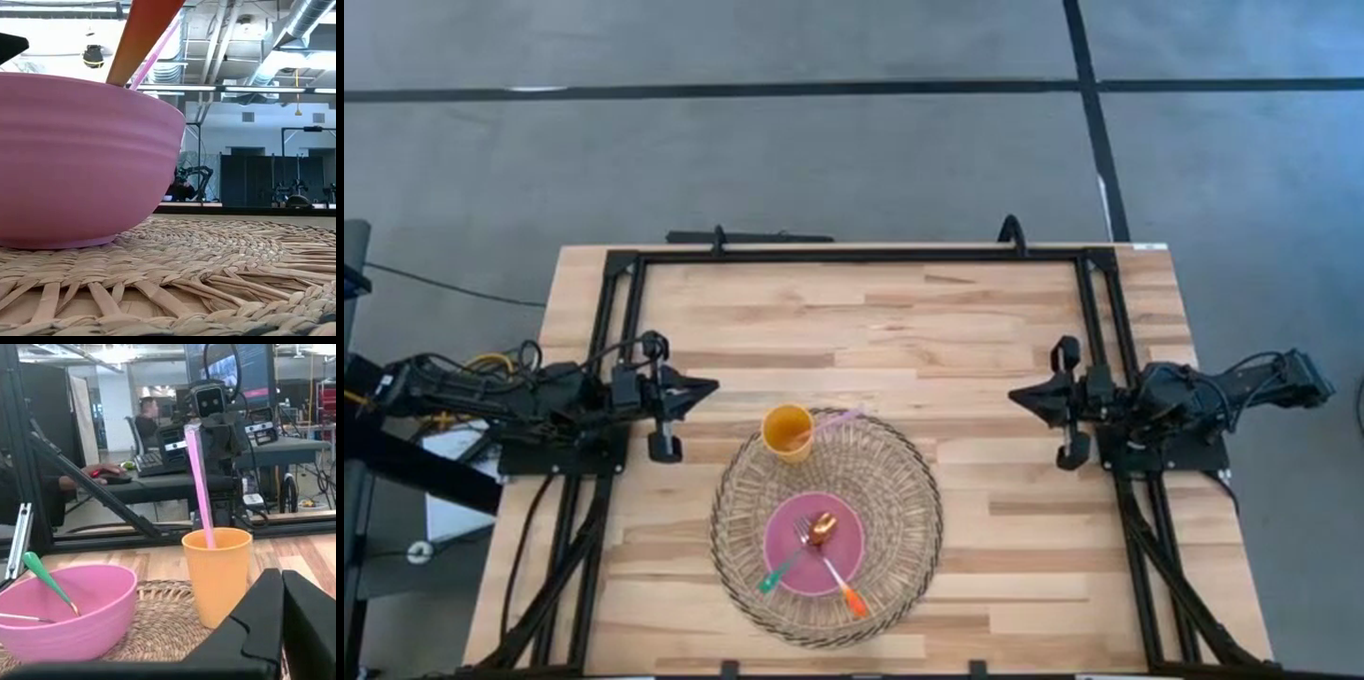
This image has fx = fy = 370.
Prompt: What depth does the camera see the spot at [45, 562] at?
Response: 76.1cm

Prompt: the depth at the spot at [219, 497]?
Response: 75.7cm

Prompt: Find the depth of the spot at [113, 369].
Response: 519.3cm

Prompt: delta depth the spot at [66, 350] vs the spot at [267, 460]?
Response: 403.5cm

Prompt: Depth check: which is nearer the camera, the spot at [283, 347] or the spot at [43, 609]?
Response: the spot at [43, 609]

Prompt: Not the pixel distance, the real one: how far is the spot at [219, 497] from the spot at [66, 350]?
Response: 506.0cm

